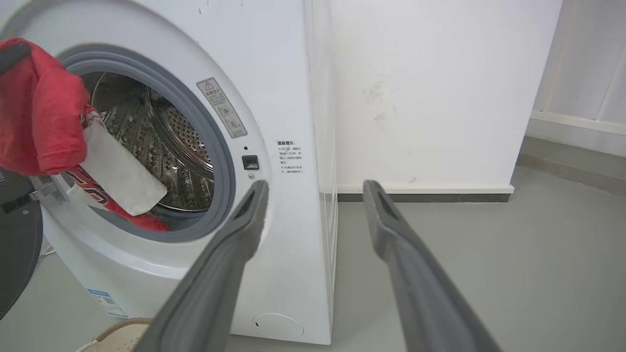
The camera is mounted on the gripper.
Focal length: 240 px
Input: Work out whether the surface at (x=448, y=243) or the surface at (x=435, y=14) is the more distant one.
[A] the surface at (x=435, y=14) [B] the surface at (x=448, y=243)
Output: B
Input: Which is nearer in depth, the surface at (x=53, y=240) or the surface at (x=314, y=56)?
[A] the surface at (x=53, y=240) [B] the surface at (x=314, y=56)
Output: B
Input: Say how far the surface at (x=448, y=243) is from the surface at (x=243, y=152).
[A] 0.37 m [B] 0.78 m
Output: B
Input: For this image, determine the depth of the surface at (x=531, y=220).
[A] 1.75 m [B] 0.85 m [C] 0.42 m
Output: B
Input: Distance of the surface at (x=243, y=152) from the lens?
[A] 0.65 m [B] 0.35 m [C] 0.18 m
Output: B
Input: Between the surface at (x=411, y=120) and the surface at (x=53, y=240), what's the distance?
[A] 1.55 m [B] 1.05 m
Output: B
